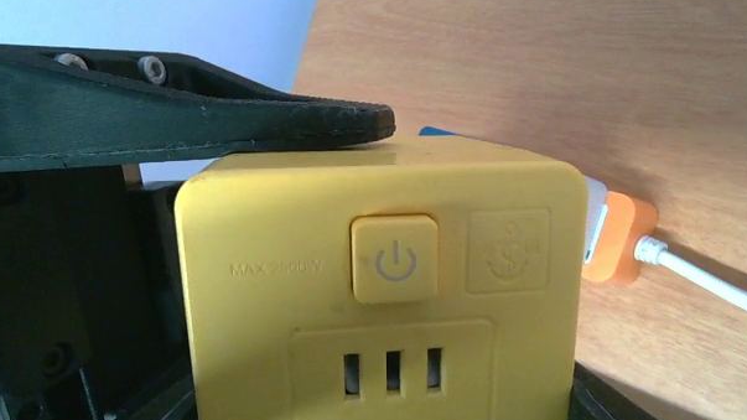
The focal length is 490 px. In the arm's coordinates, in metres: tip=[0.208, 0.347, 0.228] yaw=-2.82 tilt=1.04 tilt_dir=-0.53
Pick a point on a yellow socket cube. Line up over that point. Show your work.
Yellow socket cube: at (380, 343)
Where the gripper would land: (720, 362)
Gap right in the picture ≈ 0.020 m (measured in the arm's xy plane; from this camera angle, the point appears left of the landing spot)
Gap up in the picture ≈ 0.009 m
Picture right, in the arm's axes = (cos(yaw), sin(yaw)) = (cos(-2.82), sin(-2.82)) = (-0.949, -0.316)
Picture up, in the arm's axes = (-sin(yaw), cos(yaw)) = (0.316, -0.949)
Move = gap right · picture right + gap up · picture up = 0.020 · (-0.949, -0.316) + 0.009 · (0.316, -0.949) = (-0.016, -0.015) m
Goal = tip + move = (0.208, 0.347) + (-0.016, -0.015) = (0.192, 0.332) m
Length of the move = √((-0.016)² + (-0.015)²) = 0.022 m
Lined up to begin with (within 0.02 m)? 0.022 ≥ 0.02, so no
